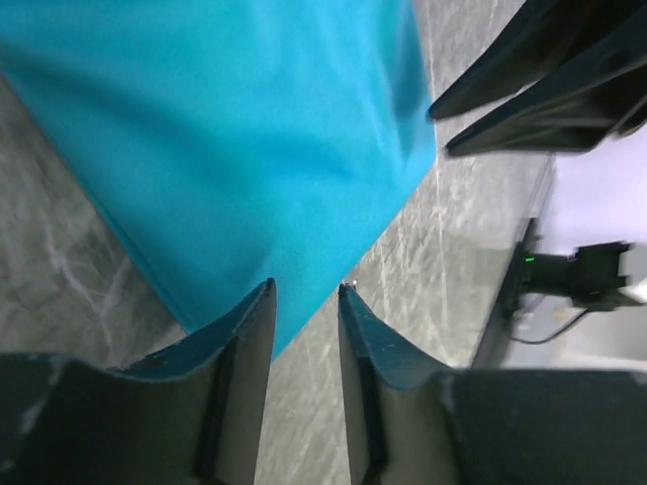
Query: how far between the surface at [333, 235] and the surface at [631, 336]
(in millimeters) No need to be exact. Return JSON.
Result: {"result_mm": 1212}
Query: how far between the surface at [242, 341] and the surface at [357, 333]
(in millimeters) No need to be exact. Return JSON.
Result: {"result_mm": 27}
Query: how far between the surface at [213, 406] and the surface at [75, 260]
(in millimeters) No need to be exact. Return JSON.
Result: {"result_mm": 91}
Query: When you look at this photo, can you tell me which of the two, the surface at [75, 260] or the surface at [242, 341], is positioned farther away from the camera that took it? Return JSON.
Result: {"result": "surface at [75, 260]"}
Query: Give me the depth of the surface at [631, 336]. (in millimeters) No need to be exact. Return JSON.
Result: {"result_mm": 1060}
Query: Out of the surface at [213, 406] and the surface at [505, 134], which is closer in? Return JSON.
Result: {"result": "surface at [213, 406]"}
